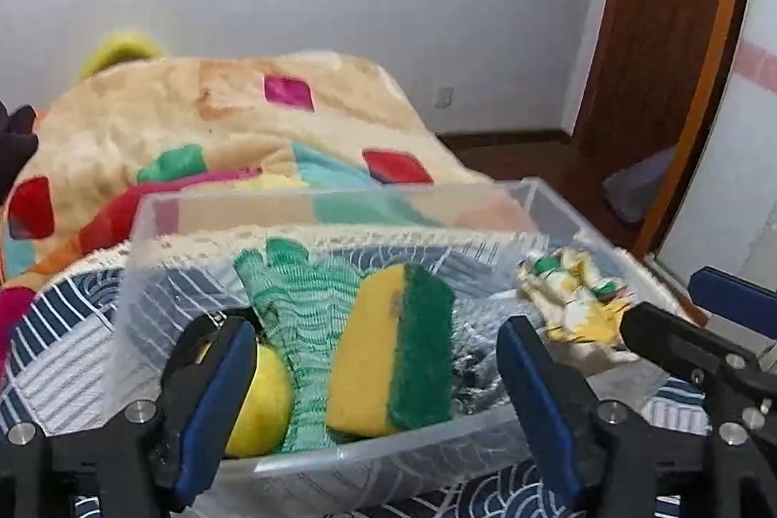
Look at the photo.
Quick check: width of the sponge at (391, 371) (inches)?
Something like 1.7 inches.
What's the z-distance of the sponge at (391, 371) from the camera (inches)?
It's 5.4 inches away.
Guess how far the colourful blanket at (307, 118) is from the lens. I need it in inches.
It's roughly 25.9 inches from the lens.
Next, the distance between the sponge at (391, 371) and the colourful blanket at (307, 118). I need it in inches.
Looks like 22.3 inches.
